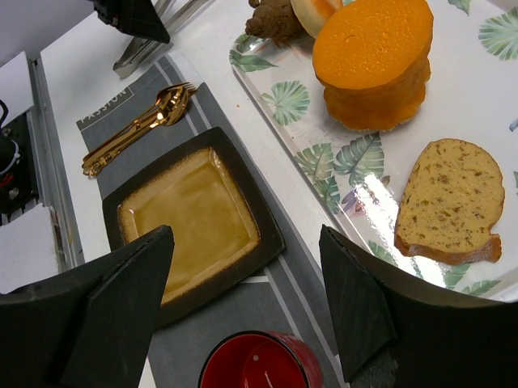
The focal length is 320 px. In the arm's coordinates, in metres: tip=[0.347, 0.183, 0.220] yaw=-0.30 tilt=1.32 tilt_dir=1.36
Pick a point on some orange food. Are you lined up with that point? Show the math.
Orange food: at (371, 65)
Spot straight below the gripper: (309, 290)
Offset right in the picture ≈ 0.082 m
Offset up in the picture ≈ 0.189 m
Picture right, in the arm's axes = (cos(yaw), sin(yaw)) = (cos(-0.30), sin(-0.30)) = (0.955, -0.296)
Picture up, in the arm's axes = (-sin(yaw), cos(yaw)) = (0.296, 0.955)
Move = offset right · picture right + offset up · picture up = 0.082 · (0.955, -0.296) + 0.189 · (0.296, 0.955) = (0.134, 0.156) m
New position = tip + move = (0.347, 0.183) + (0.134, 0.156) = (0.481, 0.339) m
Distance to move = √(0.134² + 0.156²) = 0.206 m
Lined up (within 0.02 m)? 0.206 ≥ 0.02, so no
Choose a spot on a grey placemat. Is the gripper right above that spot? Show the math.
Grey placemat: at (283, 298)
Spot straight below the gripper: (309, 290)
Offset right in the picture ≈ -0.028 m
Offset up in the picture ≈ -0.008 m
Picture right, in the arm's axes = (cos(yaw), sin(yaw)) = (cos(-0.30), sin(-0.30)) = (0.955, -0.296)
Picture up, in the arm's axes = (-sin(yaw), cos(yaw)) = (0.296, 0.955)
Move = offset right · picture right + offset up · picture up = -0.028 · (0.955, -0.296) + (-0.008) · (0.296, 0.955) = (-0.029, 0.001) m
New position = tip + move = (0.347, 0.183) + (-0.029, 0.001) = (0.318, 0.184) m
Distance to move = √((-0.029)² + 0.001²) = 0.029 m
Lined up (within 0.02 m)? 0.029 ≥ 0.02, so no
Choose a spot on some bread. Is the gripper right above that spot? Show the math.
Bread: at (452, 201)
Spot straight below the gripper: (309, 290)
Offset right in the picture ≈ 0.138 m
Offset up in the picture ≈ 0.070 m
Picture right, in the arm's axes = (cos(yaw), sin(yaw)) = (cos(-0.30), sin(-0.30)) = (0.955, -0.296)
Picture up, in the arm's axes = (-sin(yaw), cos(yaw)) = (0.296, 0.955)
Move = offset right · picture right + offset up · picture up = 0.138 · (0.955, -0.296) + 0.070 · (0.296, 0.955) = (0.153, 0.026) m
New position = tip + move = (0.347, 0.183) + (0.153, 0.026) = (0.500, 0.209) m
Distance to move = √(0.153² + 0.026²) = 0.155 m
Lined up (within 0.02 m)? 0.155 ≥ 0.02, so no
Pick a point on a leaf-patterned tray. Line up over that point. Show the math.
Leaf-patterned tray: at (357, 171)
Spot straight below the gripper: (309, 290)
Offset right in the picture ≈ 0.060 m
Offset up in the picture ≈ 0.125 m
Picture right, in the arm's axes = (cos(yaw), sin(yaw)) = (cos(-0.30), sin(-0.30)) = (0.955, -0.296)
Picture up, in the arm's axes = (-sin(yaw), cos(yaw)) = (0.296, 0.955)
Move = offset right · picture right + offset up · picture up = 0.060 · (0.955, -0.296) + 0.125 · (0.296, 0.955) = (0.094, 0.102) m
New position = tip + move = (0.347, 0.183) + (0.094, 0.102) = (0.441, 0.285) m
Distance to move = √(0.094² + 0.102²) = 0.139 m
Already lined up (within 0.02 m)? 0.139 ≥ 0.02, so no
